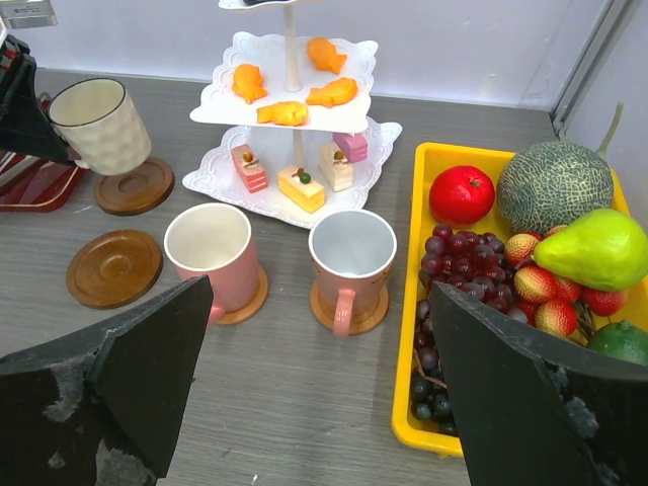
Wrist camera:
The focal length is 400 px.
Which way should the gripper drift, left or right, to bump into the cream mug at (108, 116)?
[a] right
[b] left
[b] left
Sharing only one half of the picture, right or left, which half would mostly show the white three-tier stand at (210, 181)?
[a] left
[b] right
[a] left
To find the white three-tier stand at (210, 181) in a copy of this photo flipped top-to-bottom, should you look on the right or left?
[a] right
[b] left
[b] left
